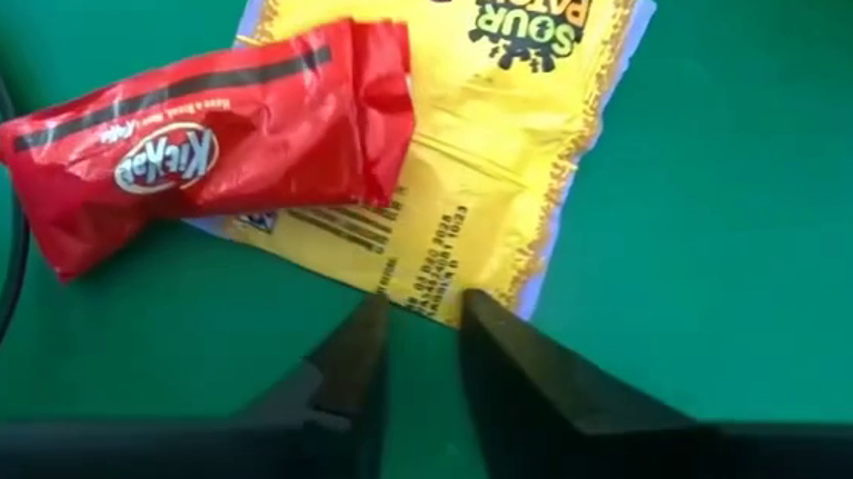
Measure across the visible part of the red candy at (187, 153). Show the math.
Physical size ~ 7.7 cm
Edges: (19, 193), (410, 101)
Apparent size = sqrt((410 - 19)**2 + (193 - 101)**2) = 402 px
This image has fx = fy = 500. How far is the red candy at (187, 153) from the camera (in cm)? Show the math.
Distance = focal length * physical size / apparent size = 500 * 7.7 / 402 = 9.6 cm
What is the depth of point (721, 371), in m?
0.10
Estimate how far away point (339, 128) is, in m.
0.09
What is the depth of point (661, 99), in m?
0.11
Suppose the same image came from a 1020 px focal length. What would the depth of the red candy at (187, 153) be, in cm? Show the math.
Distance = focal length * physical size / apparent size = 1020 * 7.7 / 402 = 19.5 cm
